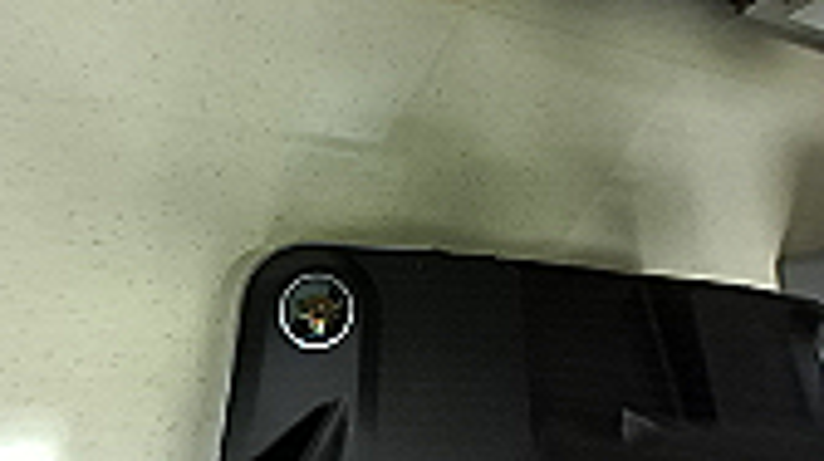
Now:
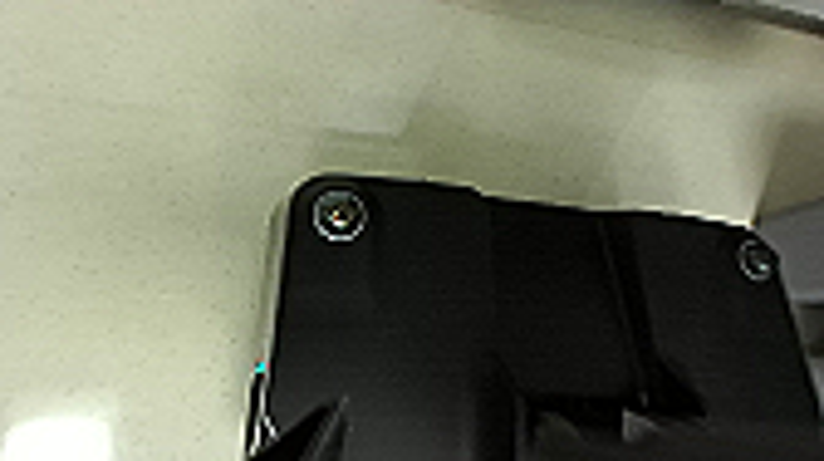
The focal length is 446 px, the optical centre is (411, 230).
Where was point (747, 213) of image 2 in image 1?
[772, 252]
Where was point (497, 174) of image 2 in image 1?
[504, 206]
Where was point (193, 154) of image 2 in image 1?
[127, 179]
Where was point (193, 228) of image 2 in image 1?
[124, 276]
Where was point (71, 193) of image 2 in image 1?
out of view
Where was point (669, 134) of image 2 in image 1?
[690, 162]
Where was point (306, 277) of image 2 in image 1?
[264, 404]
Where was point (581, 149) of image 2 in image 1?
[597, 178]
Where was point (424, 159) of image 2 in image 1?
[418, 188]
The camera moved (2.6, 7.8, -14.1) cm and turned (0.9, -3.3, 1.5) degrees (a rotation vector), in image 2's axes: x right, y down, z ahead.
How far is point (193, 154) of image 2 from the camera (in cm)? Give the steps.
Same point in image 1: (127, 179)
Lens distortion: small
Corrected for the turn = (127, 179) rotated by (-0.9, 3.3, -1.5) degrees = (161, 195)
Shift in y = 195 − 154 = 41 px
Pixels from centre = 195 − 230 = -35 px
Depth = (focal length × move down − pixels from centre × move ahead) ÷ shift = (446 × 7.8 − (-35) × (-14.1)) ÷ 41 = (3478.8 − 493.5) ÷ 41 = 2985.3 ÷ 41 = 72.8 cm
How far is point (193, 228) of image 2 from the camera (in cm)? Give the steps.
Same point in image 1: (124, 276)
Lens distortion: small
Corrected for the turn = (124, 276) rotated by (-0.9, 3.3, -1.5) degrees = (160, 288)
Shift in y = 288 − 228 = 60 px
Pixels from centre = 288 − 230 = 58 px
Depth = (focal length × move down − pixels from centre × move ahead) ÷ shift = (446 × 7.8 − 58 × (-14.1)) ÷ 60 = (3478.8 − (-817.8)) ÷ 60 = 4296.6 ÷ 60 = 71.6 cm
